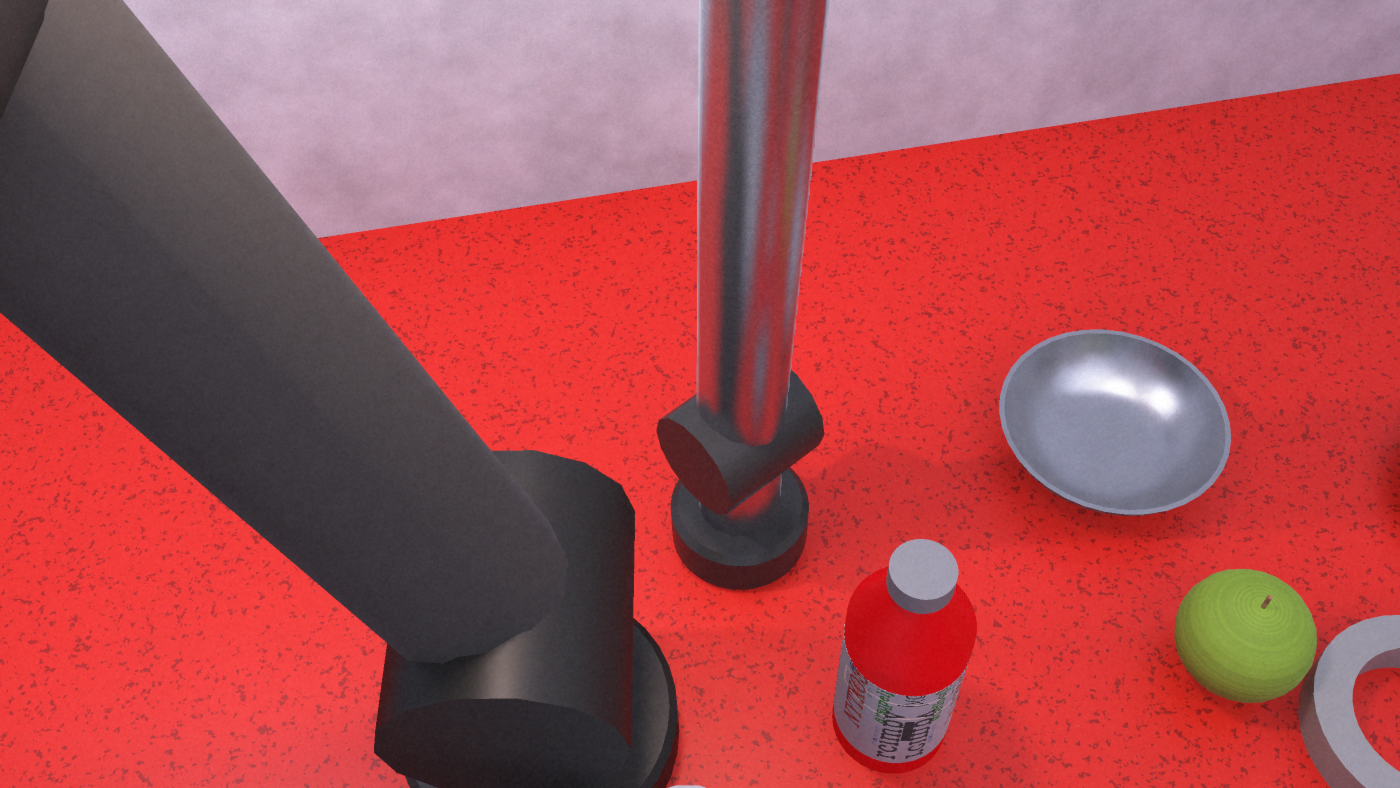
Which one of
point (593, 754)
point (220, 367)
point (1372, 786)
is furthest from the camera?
point (1372, 786)

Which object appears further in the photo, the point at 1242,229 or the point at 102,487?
the point at 1242,229

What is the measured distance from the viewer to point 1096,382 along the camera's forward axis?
0.834m

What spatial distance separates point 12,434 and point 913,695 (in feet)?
1.900

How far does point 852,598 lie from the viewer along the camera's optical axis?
2.068ft

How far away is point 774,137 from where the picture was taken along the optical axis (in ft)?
1.635

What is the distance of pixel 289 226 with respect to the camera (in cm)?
41.1

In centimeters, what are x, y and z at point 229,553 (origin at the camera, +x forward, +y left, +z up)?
(78.4, 27.3, -9.3)

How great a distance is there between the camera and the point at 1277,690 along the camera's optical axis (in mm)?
682

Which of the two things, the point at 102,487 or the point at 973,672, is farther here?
the point at 102,487

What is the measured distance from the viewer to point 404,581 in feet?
1.623

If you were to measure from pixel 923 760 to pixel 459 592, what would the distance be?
297 mm

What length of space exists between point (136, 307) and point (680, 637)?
0.432m

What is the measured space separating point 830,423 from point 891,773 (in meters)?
0.223

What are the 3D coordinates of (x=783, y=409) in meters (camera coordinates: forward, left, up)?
(0.665, -0.041, -0.008)

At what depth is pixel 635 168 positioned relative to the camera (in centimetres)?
93.7

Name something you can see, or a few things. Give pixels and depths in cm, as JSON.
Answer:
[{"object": "bottle", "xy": [903, 659], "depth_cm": 60.3}]

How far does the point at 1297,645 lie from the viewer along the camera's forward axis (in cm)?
67.5
